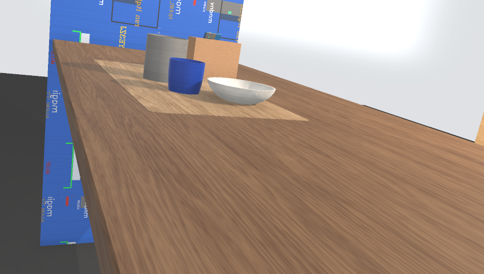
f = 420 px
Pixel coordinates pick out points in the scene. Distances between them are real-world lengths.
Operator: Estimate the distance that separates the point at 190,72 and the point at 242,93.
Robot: 10 centimeters
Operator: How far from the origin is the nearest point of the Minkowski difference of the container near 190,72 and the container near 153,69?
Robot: 5 centimeters
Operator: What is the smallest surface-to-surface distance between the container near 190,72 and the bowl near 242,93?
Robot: 1 centimeter
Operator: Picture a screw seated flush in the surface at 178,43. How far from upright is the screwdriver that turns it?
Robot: 90 deg
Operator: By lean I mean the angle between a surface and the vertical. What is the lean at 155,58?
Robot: 0 deg
